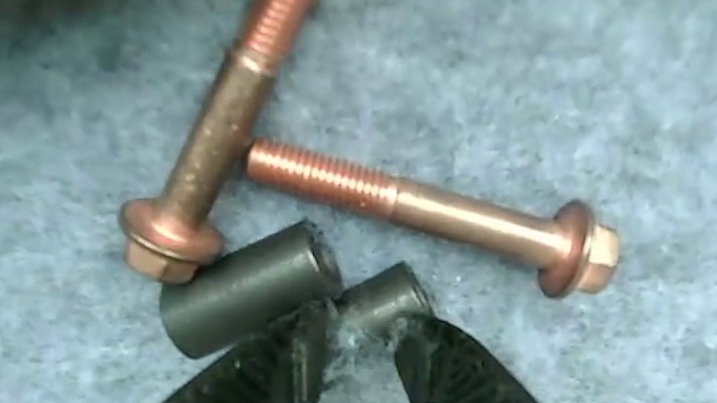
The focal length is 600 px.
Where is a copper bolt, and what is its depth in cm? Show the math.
Position in the image: (571, 249)
Opposite edges: (314, 200), (617, 259)
Span in the image = √((617 - 314)² + (259 - 200)²) = 309 px
Physical span ≈ 6.0 cm
Distance from the camera = focal length × physical span / span in the image = 600 × 6.0 / 309 = 11.7 cm
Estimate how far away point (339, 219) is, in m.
0.124
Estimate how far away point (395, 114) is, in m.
0.114
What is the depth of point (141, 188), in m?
0.118
